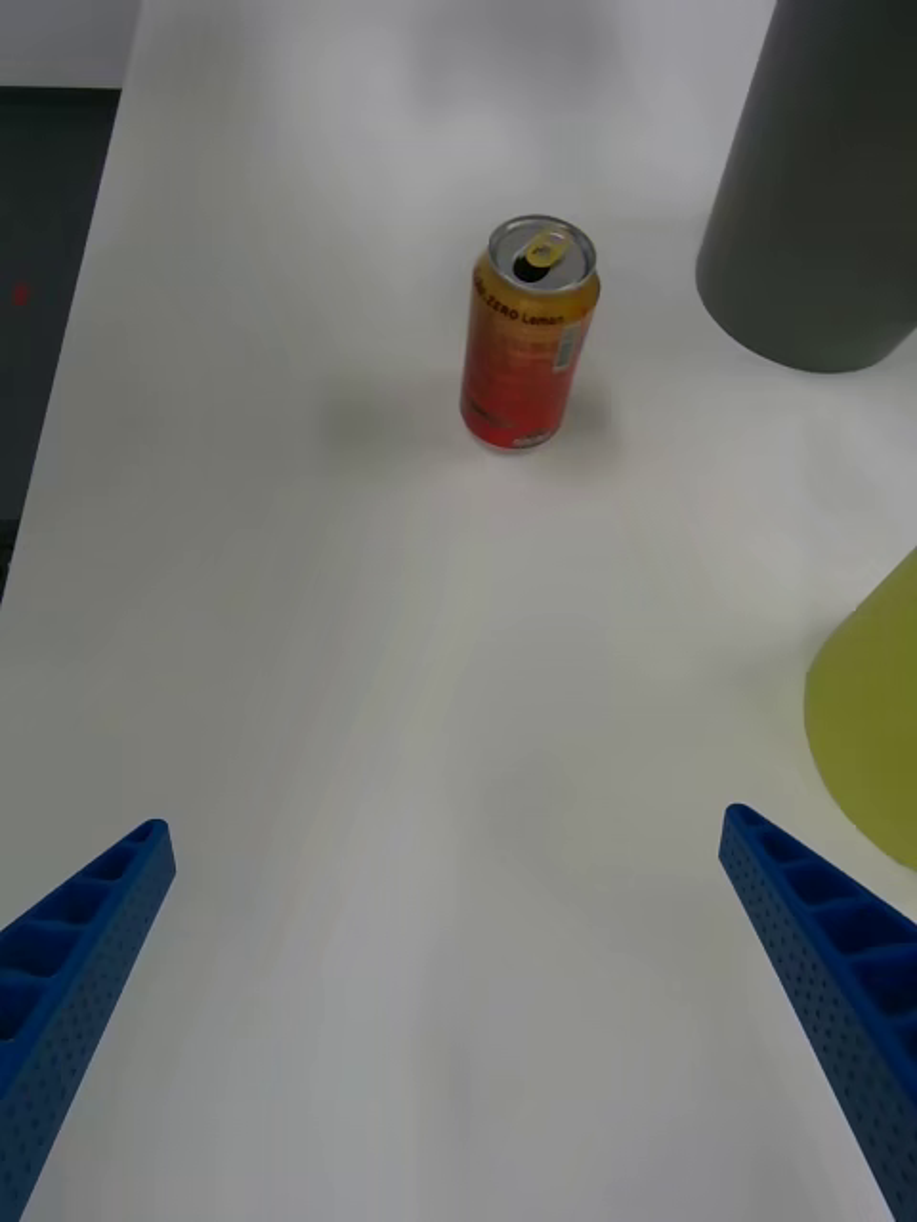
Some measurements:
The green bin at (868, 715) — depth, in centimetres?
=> 34.9 centimetres
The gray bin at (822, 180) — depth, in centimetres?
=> 40.8 centimetres
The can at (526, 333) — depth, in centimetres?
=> 37.4 centimetres
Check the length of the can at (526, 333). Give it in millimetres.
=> 126 millimetres
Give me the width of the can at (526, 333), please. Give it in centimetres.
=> 6.1 centimetres
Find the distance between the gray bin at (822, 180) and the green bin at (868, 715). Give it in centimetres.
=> 29.3 centimetres
